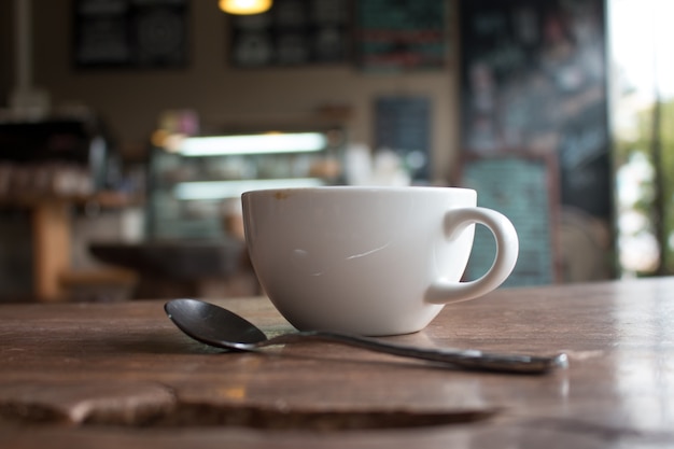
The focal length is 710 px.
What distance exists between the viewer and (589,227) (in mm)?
4652

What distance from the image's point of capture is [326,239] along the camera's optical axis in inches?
18.3

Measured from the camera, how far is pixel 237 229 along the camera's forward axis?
288cm

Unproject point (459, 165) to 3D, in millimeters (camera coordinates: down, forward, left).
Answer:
(-380, 4578, -783)

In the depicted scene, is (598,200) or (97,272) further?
(598,200)

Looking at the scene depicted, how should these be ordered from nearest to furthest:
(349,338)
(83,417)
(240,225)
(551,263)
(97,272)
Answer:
(83,417)
(349,338)
(240,225)
(97,272)
(551,263)

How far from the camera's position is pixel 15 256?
13.5ft

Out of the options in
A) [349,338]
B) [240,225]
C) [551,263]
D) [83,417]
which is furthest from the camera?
[551,263]

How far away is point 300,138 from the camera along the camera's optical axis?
4137mm

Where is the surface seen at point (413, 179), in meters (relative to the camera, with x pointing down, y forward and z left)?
(-0.30, 4.70, -0.51)

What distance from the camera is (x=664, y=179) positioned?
4.46m

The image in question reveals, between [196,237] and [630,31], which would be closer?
[196,237]

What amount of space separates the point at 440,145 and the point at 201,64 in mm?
1698

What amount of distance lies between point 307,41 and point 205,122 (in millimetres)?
871

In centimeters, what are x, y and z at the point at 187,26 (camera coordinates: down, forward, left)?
(-135, 485, 101)

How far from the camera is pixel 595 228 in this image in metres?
4.66

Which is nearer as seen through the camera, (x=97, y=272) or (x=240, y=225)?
(x=240, y=225)

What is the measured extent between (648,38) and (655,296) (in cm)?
454

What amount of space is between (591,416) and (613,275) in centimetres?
467

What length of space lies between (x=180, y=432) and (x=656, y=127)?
4.72 metres

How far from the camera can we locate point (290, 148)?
409cm

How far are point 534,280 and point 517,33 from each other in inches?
64.3

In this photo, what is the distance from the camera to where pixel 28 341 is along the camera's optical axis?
491mm
